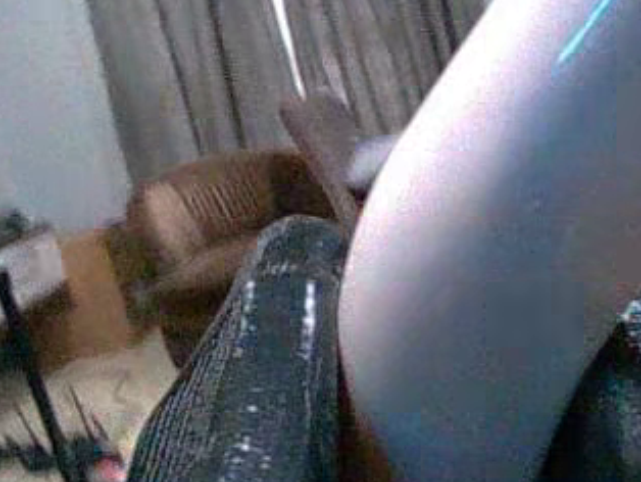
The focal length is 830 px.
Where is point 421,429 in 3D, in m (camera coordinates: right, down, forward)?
(0.008, 0.015, 0.067)

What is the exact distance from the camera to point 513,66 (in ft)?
0.19

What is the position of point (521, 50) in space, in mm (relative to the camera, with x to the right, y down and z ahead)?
(15, -14, 59)

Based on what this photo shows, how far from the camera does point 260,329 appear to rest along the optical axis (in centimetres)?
6.8

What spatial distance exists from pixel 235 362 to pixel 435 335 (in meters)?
0.01

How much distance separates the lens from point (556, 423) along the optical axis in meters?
0.07

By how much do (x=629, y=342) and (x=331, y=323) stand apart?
0.080 feet

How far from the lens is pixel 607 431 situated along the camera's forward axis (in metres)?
0.06

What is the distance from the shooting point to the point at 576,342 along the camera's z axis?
0.06m

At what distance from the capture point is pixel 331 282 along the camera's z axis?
7.4cm

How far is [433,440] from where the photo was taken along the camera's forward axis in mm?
67

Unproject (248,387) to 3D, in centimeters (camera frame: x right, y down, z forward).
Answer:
(-0.5, 1.1, 6.2)

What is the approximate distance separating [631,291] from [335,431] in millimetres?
25

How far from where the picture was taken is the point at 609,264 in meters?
0.06

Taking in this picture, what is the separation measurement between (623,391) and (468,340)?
1.2 cm

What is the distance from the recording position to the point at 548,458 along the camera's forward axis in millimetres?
68
